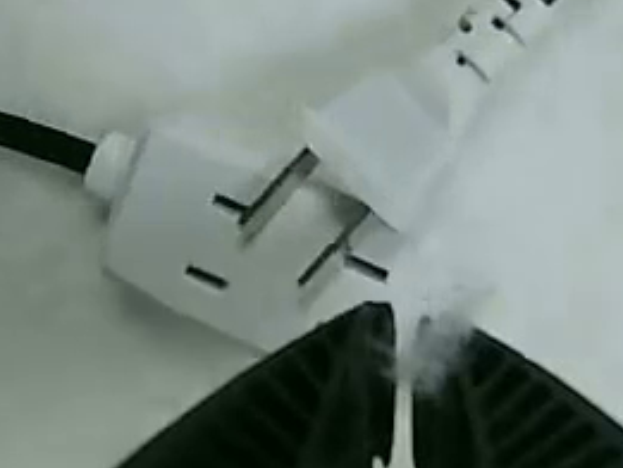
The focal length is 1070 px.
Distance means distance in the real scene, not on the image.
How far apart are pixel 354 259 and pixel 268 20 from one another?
0.043 metres

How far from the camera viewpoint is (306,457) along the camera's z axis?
108 millimetres

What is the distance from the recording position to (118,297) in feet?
0.623

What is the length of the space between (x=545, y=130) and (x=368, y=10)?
0.034m

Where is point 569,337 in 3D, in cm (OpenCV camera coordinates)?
(4.2, 1.7, 17.5)

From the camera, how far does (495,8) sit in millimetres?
165

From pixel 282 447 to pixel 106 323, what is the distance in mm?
88

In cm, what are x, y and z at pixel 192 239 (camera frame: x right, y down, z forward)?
(-1.8, 0.1, 16.8)

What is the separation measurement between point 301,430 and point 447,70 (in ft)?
0.232

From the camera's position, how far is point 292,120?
178 mm

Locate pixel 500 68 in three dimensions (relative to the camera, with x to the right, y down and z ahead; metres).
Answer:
(0.029, -0.026, 0.167)

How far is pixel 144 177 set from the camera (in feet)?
0.554

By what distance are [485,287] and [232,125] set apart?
49 mm

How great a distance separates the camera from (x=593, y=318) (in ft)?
0.568

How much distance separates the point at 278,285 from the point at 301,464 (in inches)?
2.39

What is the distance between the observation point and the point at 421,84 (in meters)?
0.159

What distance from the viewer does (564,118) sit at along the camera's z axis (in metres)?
0.168

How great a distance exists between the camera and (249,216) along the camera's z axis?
6.49 inches
